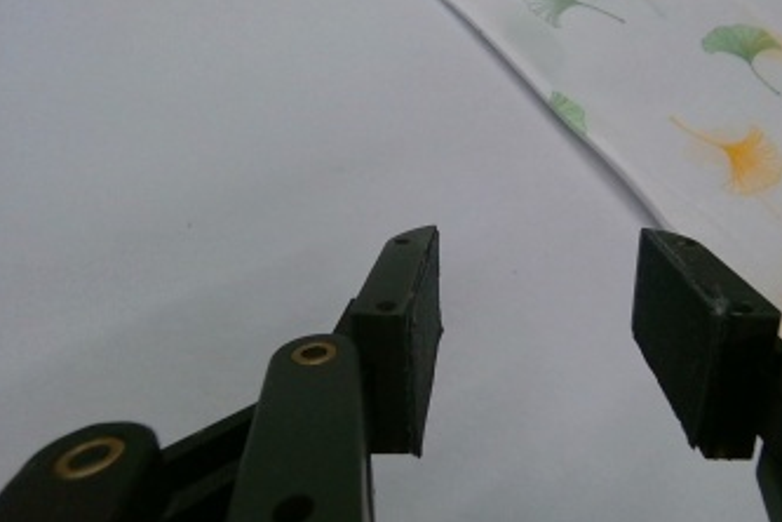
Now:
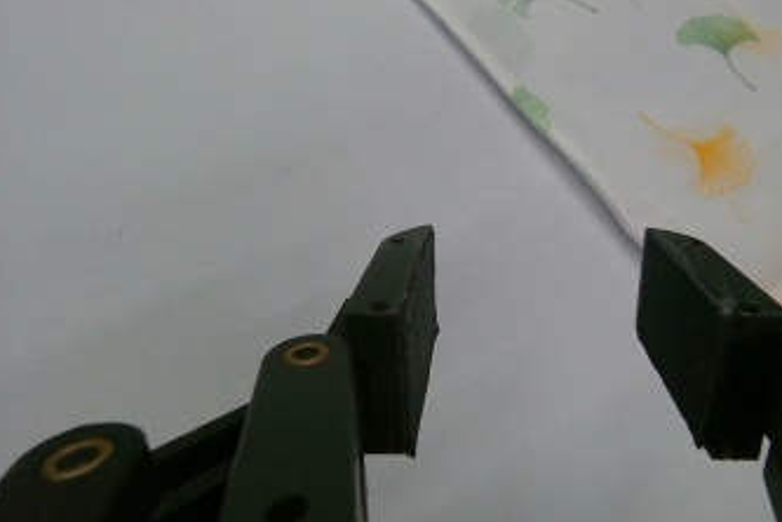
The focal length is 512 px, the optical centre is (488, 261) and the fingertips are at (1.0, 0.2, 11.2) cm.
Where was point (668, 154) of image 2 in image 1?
[699, 155]
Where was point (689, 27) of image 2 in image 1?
[713, 36]
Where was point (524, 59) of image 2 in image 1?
[559, 66]
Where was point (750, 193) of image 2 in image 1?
[781, 193]
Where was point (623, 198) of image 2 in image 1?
[661, 197]
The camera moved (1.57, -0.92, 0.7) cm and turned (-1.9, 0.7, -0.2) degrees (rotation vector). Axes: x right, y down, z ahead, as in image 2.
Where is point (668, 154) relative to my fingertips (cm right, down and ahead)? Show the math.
In image 1: (699, 155)
Lens distortion: small
With the camera's turn undone = (699, 155) rotated by (1.9, -0.7, 0.2) degrees = (694, 138)
Parallax in x = 694 - 668 = 26 px
Pixels from centre = 694 - 488 = 206 px
Depth = (focal length · move right - pixels from centre · move ahead) / parallax = (512 · 1.57 - 206 · 0.7) / 26 = (803.84 - 144.2) / 26 = 659.64 / 26 = 25.4 cm
Right of the camera = (x - centre x) · depth / focal length = (668 - 488) · 25.4 / 512 = 8.9 cm
Down from the camera = (y - centre y) · depth / focal length = (154 - 261) · 25.4 / 512 = -5.3 cm
From the fingertips = (right, down, depth) - fingertips = (8.9, -5.3, 25.4) - (1.0, 0.2, 11.2) = (7.9, -5.5, 14.2) cm
Would the fingertips close on that exact spot? no
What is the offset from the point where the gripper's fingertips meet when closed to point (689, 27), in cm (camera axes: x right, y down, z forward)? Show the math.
In image 1: (713, 36)
Lens distortion: small
With the camera's turn undone = (713, 36) rotated by (1.9, -0.7, 0.2) degrees = (710, 17)
Parallax in x = 710 - 689 = 21 px
Pixels from centre = 710 - 488 = 222 px
Depth = (focal length · move right - pixels from centre · move ahead) / parallax = (512 · 1.57 - 222 · 0.7) / 21 = (803.84 - 155.4) / 21 = 648.44 / 21 = 30.9 cm
Right of the camera ≈ 12.2 cm
Down from the camera ≈ -14.3 cm
From the fingertips = (right, down, depth) - fingertips = (12.2, -14.3, 30.9) - (1.0, 0.2, 11.2) = (11.2, -14.5, 19.7) cm
Would the fingertips close on that exact spot? no
